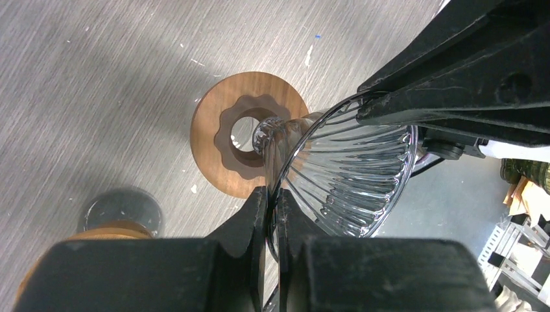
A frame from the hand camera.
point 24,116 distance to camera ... 0.274 m.
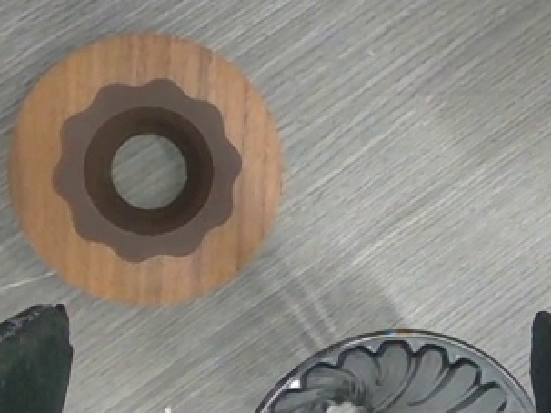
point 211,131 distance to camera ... 0.295 m.
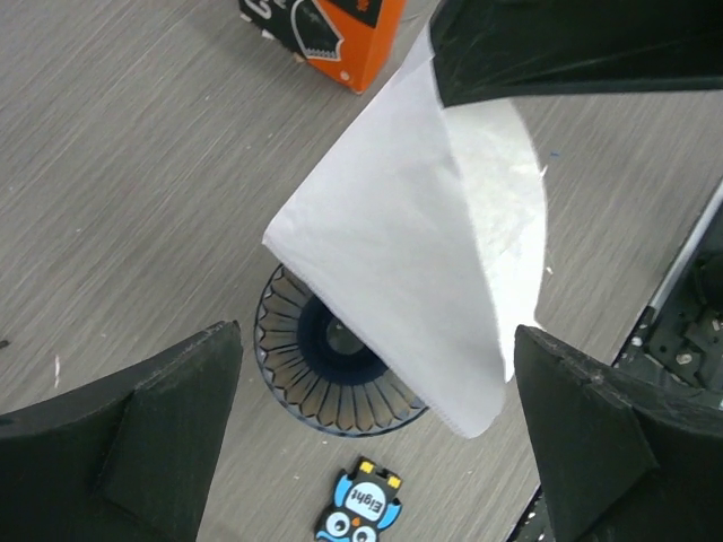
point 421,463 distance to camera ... 0.405 m.
